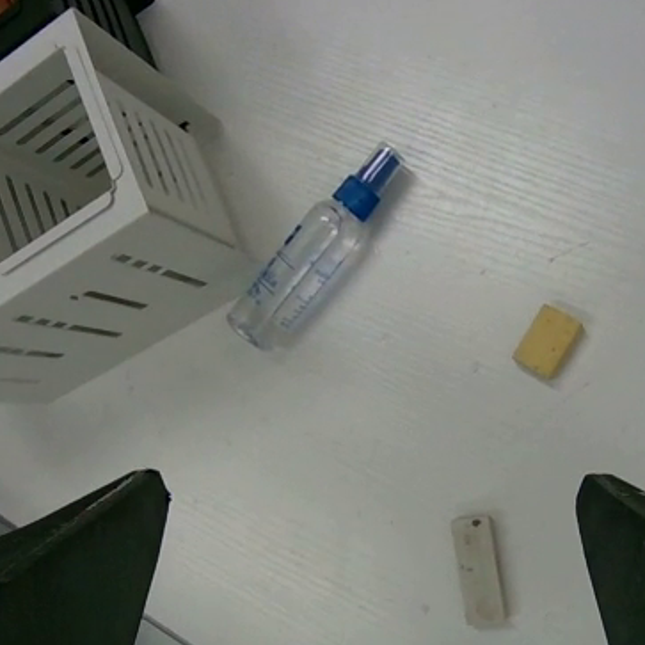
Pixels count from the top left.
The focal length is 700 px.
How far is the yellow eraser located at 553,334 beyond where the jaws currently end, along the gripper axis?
around 17cm
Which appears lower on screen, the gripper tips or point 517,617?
point 517,617
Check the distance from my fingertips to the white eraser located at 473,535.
around 22cm
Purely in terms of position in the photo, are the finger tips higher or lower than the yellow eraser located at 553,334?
lower
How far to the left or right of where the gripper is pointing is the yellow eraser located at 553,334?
9cm right
